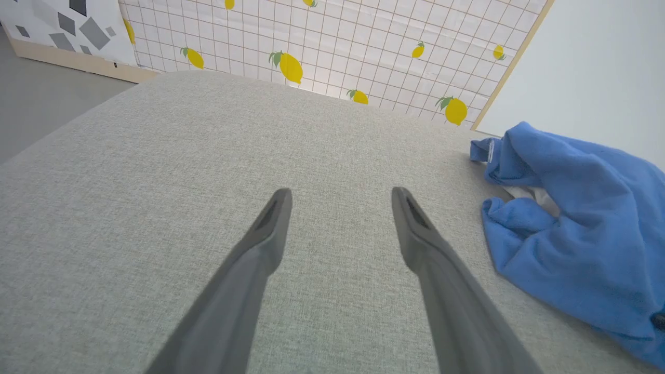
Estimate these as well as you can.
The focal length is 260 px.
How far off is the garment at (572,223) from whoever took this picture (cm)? Around 17.2 centimetres
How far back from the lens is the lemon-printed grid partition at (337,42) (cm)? Around 78.7 centimetres
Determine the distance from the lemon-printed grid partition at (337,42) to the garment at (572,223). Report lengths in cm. Around 78.0 centimetres
